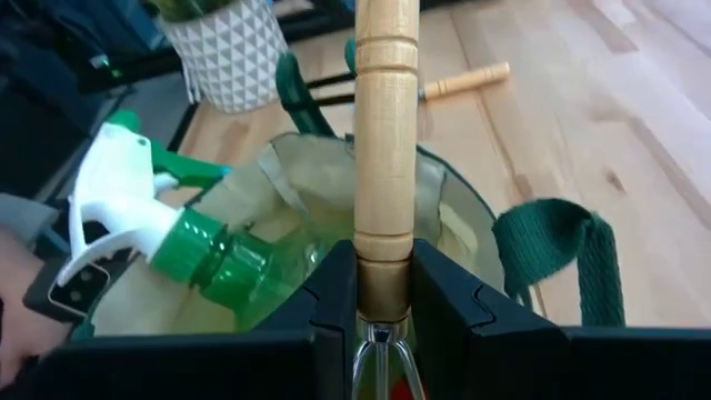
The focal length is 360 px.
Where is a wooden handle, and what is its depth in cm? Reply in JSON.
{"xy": [386, 17], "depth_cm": 8.5}
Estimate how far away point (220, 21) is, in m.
0.385
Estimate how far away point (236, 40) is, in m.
0.403
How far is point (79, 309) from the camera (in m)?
0.303
